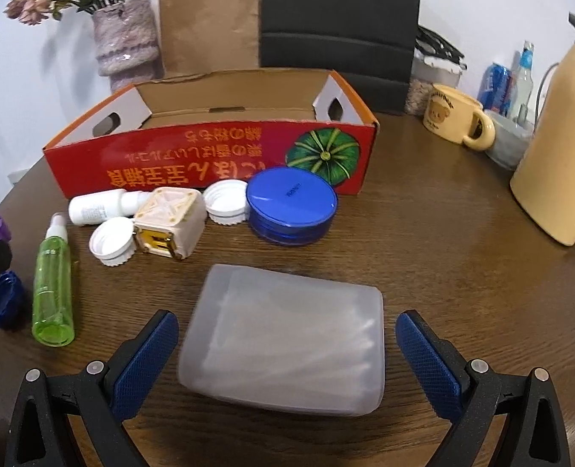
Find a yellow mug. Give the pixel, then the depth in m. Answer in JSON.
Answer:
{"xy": [458, 120], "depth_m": 0.319}

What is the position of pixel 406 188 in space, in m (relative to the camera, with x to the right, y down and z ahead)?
(0.120, -0.045, 0.243)

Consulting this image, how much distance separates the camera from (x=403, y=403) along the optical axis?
4.30 inches

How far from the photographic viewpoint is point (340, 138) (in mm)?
185

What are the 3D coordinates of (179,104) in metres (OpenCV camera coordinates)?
(-0.176, -0.210, 0.364)

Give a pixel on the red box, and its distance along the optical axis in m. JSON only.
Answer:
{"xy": [207, 159], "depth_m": 0.197}

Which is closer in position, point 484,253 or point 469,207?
point 484,253

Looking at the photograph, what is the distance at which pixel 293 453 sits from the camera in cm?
9.3

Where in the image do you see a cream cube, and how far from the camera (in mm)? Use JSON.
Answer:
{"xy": [168, 222], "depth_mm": 154}

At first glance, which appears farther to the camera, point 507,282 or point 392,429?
point 507,282

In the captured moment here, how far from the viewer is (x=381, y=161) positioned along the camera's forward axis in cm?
27.7

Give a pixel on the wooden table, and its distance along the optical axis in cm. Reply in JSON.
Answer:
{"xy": [441, 244], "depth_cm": 19.1}

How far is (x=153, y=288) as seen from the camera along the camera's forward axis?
15.6cm

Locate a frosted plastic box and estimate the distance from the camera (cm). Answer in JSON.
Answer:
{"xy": [287, 346], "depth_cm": 9.9}

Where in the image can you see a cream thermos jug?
(573,137)

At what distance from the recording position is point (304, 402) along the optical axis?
0.086 metres

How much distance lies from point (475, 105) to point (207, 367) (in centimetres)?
50.2

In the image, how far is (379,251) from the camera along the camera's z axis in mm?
184

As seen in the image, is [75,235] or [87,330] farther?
[75,235]

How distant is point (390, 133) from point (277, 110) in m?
0.176

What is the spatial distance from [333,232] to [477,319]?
0.129 metres

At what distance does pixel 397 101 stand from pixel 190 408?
488mm

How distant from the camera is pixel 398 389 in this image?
11.5 cm
